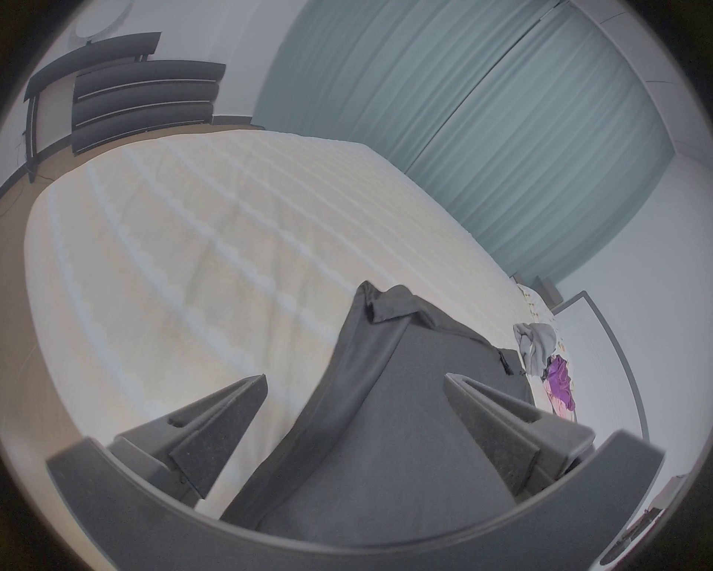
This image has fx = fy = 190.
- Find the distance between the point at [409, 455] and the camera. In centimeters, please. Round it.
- Approximately 16 cm.
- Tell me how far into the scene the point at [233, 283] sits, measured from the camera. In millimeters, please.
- Approximately 174 mm.
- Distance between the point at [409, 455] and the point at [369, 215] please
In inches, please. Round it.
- Approximately 17 in.
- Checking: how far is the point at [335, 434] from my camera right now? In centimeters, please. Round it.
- Approximately 13 cm.
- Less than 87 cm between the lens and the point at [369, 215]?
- Yep.
